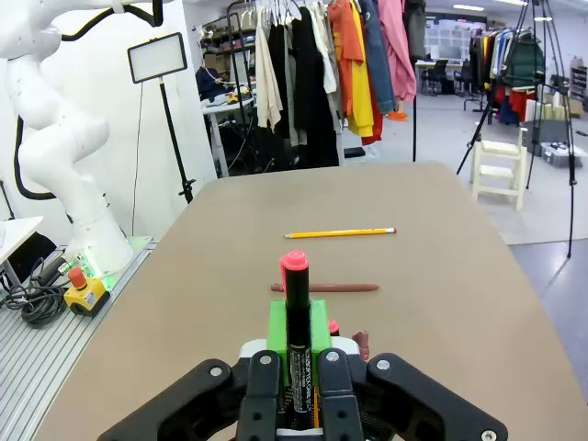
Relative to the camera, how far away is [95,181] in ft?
2.275

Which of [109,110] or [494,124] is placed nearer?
[109,110]

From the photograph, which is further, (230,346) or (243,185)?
(243,185)

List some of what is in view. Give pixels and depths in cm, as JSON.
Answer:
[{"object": "pen", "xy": [294, 308], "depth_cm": 12.3}]

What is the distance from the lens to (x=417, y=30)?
1.552 meters

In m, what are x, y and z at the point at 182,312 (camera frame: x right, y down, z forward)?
(-0.152, 0.113, 0.428)

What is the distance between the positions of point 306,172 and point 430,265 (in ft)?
1.425

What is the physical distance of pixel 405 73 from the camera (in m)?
1.593

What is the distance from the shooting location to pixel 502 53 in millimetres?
3304

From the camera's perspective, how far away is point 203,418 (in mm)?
92

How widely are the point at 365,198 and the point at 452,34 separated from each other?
21.637 feet

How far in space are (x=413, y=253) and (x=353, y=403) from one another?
418 millimetres

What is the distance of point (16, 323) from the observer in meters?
0.621

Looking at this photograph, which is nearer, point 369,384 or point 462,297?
point 369,384

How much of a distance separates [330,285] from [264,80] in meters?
1.534

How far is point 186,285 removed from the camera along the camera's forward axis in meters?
0.480

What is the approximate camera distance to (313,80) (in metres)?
1.594

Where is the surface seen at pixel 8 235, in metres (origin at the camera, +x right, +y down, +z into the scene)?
(-0.998, 0.019, 0.861)
